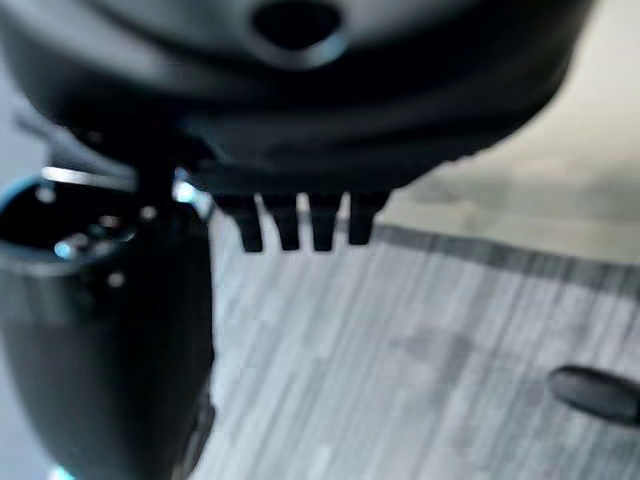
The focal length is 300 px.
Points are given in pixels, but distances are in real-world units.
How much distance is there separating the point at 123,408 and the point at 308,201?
0.254 feet

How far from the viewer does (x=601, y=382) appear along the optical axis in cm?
46.0

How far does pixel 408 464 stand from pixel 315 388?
0.997 ft

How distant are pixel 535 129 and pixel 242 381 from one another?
44.93 inches

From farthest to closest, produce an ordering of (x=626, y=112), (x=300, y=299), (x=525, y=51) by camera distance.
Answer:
1. (x=300, y=299)
2. (x=626, y=112)
3. (x=525, y=51)

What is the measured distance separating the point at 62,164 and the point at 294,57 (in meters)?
0.046

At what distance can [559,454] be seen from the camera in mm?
480

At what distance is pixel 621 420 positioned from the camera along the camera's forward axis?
434 mm

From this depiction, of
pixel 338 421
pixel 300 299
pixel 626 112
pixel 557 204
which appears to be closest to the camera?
pixel 626 112

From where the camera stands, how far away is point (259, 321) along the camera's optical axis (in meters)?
1.126

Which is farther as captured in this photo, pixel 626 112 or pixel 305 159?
pixel 626 112

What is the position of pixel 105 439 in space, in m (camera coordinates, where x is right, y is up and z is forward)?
(-0.050, -0.044, 0.070)

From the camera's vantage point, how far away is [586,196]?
0.848ft

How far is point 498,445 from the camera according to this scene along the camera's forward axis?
0.536 metres

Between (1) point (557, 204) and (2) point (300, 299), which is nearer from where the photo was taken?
(1) point (557, 204)

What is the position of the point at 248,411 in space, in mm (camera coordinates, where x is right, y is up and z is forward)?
(-245, -557, 1043)

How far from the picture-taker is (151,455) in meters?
0.079

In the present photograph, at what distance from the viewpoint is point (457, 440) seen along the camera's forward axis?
22.83 inches

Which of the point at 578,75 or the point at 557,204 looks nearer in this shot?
the point at 578,75

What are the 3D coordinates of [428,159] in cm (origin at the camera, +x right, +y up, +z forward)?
(2.3, 1.9, 6.3)

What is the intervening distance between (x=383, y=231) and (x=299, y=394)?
0.537 meters

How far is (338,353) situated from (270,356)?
1.020 ft

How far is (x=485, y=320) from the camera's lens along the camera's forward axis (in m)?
0.598
